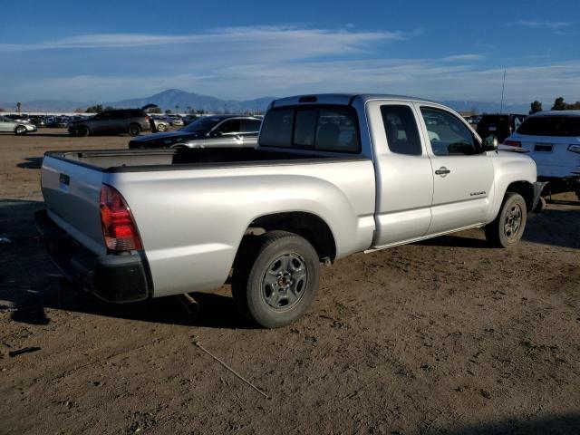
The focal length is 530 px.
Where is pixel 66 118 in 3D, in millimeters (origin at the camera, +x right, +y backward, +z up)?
(-27043, -64438, 12013)

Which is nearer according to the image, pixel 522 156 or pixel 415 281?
pixel 415 281

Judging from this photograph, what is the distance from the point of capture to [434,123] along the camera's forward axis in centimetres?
571

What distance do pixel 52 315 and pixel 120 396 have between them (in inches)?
61.4

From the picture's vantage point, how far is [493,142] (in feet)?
19.5

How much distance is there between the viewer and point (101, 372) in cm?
359

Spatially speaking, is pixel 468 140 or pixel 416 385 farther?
pixel 468 140

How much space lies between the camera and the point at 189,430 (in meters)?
2.96

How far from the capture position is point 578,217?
30.1ft

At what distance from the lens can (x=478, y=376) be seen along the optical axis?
3578 mm

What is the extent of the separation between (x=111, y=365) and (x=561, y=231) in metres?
6.91

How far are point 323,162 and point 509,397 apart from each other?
2.20 m

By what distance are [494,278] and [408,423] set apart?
3042mm

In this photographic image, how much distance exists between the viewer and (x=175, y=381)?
348 centimetres

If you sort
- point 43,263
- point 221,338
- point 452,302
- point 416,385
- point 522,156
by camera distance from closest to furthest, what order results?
1. point 416,385
2. point 221,338
3. point 452,302
4. point 43,263
5. point 522,156

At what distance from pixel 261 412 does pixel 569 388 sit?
2.00m

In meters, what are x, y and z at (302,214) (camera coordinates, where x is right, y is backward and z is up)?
(0.10, -4.42, 0.03)

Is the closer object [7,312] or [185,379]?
[185,379]

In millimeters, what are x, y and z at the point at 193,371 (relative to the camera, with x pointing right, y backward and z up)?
(-657, -3621, -1045)

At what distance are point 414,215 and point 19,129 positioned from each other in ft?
115

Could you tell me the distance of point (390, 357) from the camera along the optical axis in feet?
12.6

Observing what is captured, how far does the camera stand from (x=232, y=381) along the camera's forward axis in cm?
349

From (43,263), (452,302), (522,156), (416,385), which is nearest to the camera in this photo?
(416,385)
